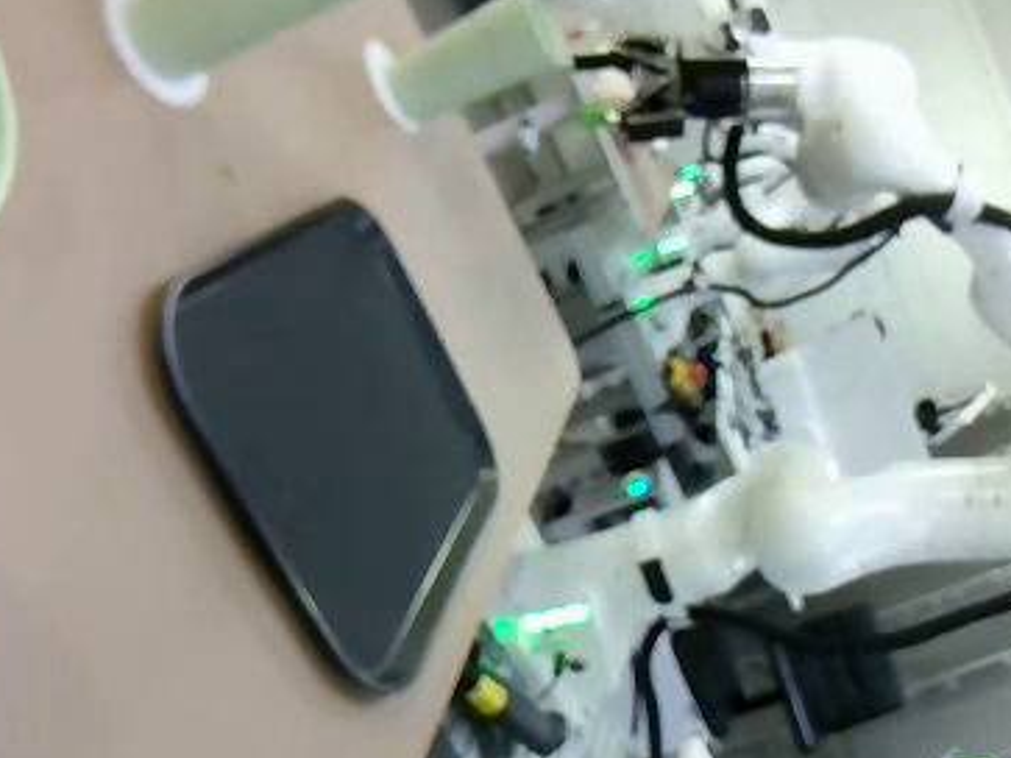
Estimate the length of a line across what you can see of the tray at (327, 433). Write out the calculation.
True span ≈ 26.3 cm
Edge pixels: (243, 251), (439, 617)
Span in pixels = √((439 − 243)² + (617 − 251)²) = 415 px
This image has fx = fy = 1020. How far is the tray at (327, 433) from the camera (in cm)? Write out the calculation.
Depth = focal length × true span ÷ span in pixels = 1020 × 26.3 ÷ 415 = 64.6 cm
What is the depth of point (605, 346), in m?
2.46
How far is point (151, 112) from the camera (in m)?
0.54
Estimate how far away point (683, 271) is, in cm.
261.6
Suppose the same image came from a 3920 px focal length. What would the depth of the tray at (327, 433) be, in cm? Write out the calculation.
Depth = focal length × true span ÷ span in pixels = 3920 × 26.3 ÷ 415 = 248.4 cm
